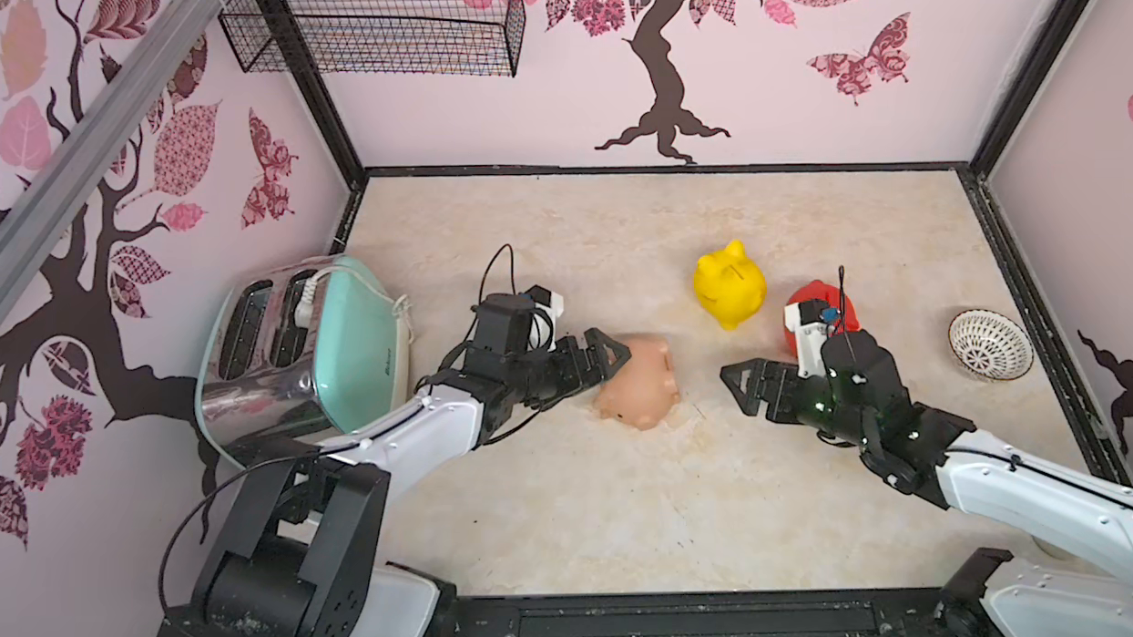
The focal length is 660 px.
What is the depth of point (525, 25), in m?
0.977
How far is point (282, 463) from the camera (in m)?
0.456
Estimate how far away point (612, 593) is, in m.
0.786
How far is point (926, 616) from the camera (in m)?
0.764
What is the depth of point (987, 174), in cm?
126.9
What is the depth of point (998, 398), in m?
0.945
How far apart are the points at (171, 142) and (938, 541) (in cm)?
106.1
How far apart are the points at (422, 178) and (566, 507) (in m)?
0.673
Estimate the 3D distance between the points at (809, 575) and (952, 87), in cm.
84.2
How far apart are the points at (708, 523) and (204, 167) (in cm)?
79.4
